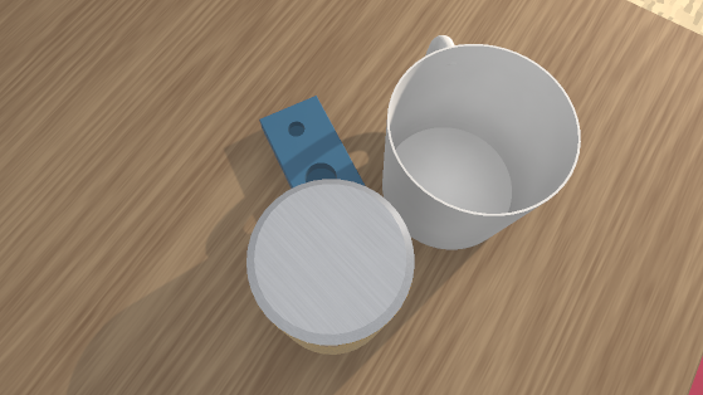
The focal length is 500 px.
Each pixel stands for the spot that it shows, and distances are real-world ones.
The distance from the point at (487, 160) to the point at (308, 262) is 18.3 centimetres.
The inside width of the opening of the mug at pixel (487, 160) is 9.8 centimetres.
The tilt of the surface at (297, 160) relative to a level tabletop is 0°.
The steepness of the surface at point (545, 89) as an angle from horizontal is 87°.
